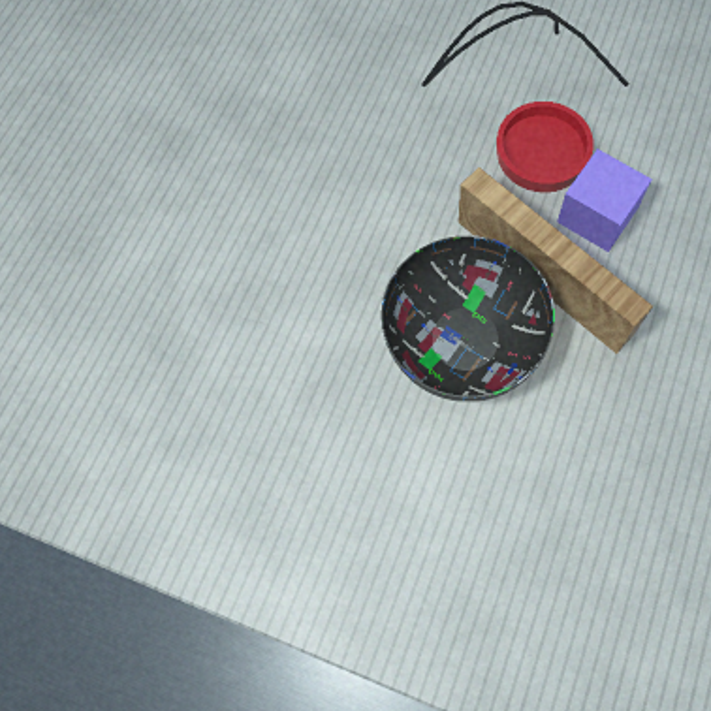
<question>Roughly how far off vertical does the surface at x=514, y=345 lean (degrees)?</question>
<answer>52</answer>
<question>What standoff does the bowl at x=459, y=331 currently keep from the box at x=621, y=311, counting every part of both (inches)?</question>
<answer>0.3</answer>
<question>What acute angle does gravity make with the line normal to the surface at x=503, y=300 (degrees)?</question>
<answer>40</answer>
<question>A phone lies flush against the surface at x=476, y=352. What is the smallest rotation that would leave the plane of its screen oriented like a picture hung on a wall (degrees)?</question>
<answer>90</answer>
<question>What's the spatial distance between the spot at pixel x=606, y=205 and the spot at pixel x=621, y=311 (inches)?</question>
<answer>3.4</answer>
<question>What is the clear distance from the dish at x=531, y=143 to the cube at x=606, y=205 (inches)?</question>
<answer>0.2</answer>
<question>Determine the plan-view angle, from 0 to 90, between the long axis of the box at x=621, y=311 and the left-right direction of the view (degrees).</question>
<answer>45</answer>
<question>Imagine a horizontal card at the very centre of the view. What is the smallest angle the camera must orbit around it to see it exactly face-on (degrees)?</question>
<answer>19</answer>
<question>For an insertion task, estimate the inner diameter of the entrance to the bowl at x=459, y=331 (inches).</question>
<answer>4.4</answer>
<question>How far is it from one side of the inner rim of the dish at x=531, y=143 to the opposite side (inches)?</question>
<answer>2.6</answer>
